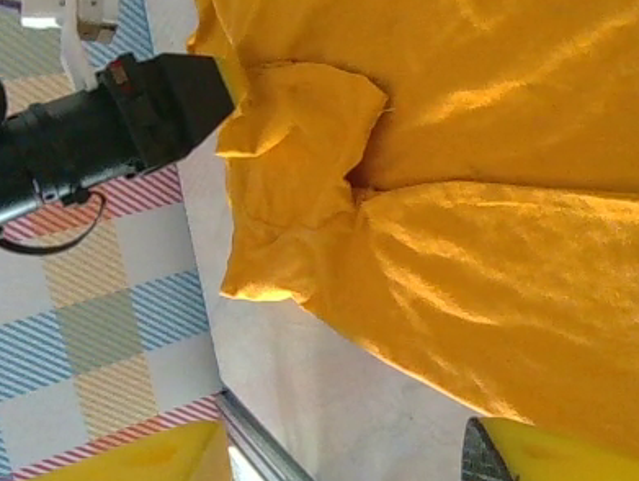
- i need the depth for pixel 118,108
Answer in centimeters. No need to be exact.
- ~38 centimeters
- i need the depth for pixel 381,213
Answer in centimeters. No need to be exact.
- ~35 centimeters
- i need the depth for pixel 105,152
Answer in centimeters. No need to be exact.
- ~38 centimeters
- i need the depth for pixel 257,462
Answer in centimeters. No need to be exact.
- ~74 centimeters
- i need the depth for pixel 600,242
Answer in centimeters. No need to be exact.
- ~23 centimeters
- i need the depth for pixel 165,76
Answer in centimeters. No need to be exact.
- ~39 centimeters
